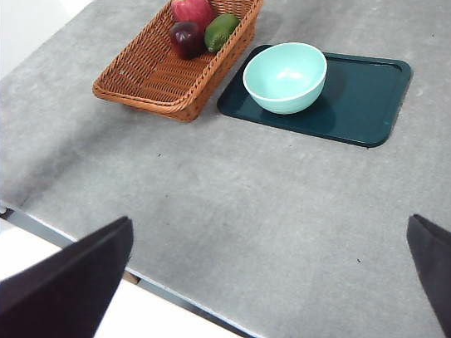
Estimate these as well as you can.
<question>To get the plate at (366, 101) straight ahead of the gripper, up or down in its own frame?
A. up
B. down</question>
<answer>B</answer>
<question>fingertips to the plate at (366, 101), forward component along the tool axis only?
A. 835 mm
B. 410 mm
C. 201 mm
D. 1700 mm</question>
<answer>B</answer>
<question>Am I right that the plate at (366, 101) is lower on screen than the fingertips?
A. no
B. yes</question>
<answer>A</answer>
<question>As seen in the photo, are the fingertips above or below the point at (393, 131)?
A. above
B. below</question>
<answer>B</answer>
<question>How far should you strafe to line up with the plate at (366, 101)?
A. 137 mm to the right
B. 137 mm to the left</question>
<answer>A</answer>
